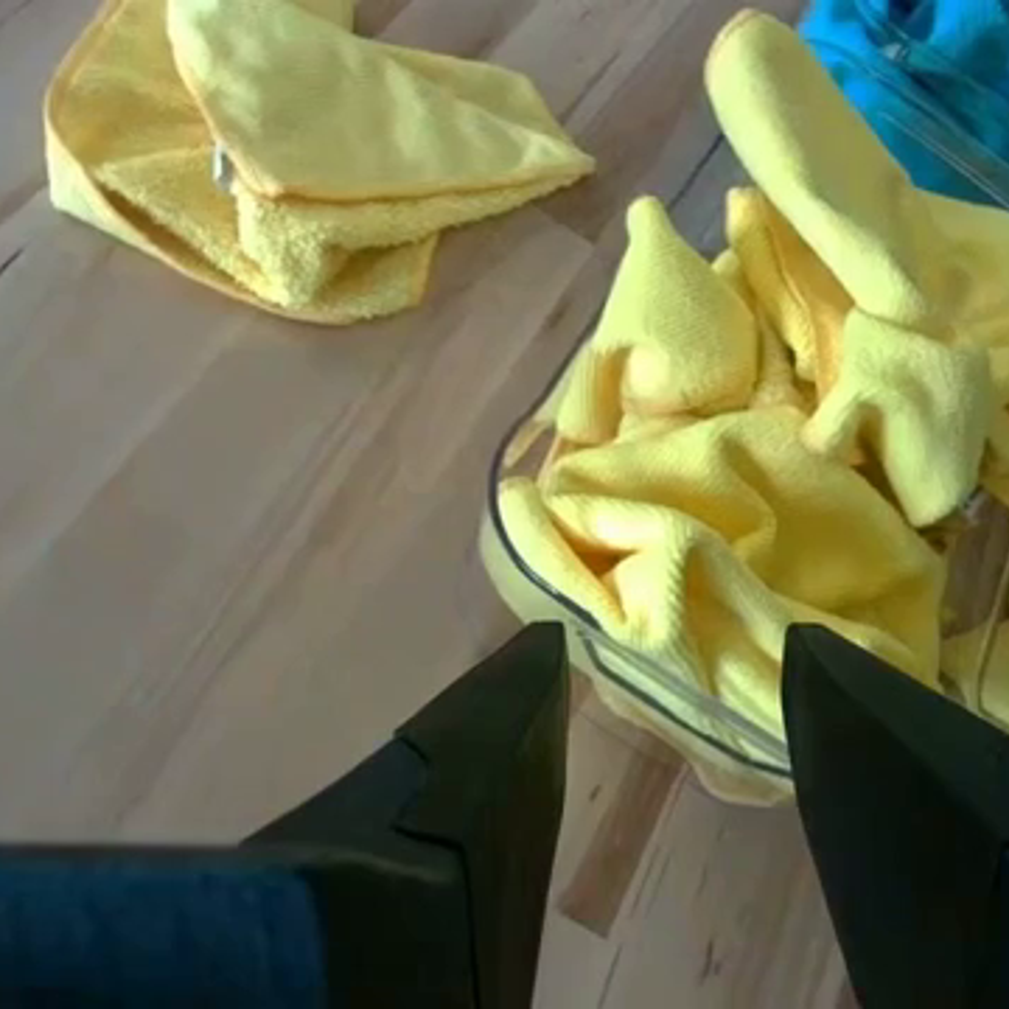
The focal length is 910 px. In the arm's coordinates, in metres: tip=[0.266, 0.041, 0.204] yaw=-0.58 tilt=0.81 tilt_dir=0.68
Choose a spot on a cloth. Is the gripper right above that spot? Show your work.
Cloth: pixel (382, 141)
Spot straight below the gripper: (434, 825)
Offset right in the image ≈ -0.045 m
Offset up in the image ≈ 0.258 m
Image right, in the arm's axes = (cos(yaw), sin(yaw)) = (cos(-0.58), sin(-0.58)) = (0.836, -0.548)
Image up, in the arm's axes = (-sin(yaw), cos(yaw)) = (0.548, 0.836)
Move = offset right × image right + offset up × image up = -0.045 × (0.836, -0.548) + 0.258 × (0.548, 0.836) = (0.104, 0.240) m
Target = tip + move = (0.266, 0.041) + (0.104, 0.240) = (0.370, 0.281) m
Length of the move = √(0.104² + 0.240²) = 0.262 m
Lined up (within 0.02 m)? 0.262 ≥ 0.02, so no
